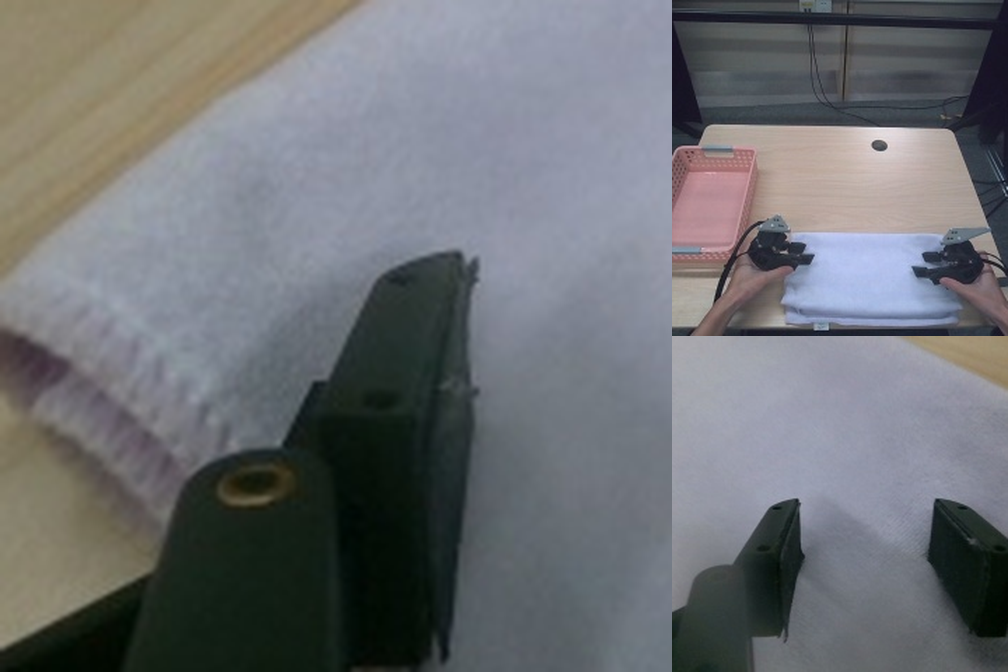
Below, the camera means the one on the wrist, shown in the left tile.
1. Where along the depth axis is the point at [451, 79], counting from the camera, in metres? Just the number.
0.133
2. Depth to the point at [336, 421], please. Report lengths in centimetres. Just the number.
7.4
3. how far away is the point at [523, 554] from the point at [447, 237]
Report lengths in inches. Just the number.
1.7
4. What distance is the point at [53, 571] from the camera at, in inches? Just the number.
4.4
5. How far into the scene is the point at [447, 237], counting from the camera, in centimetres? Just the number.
12.0
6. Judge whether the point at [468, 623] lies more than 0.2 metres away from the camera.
no
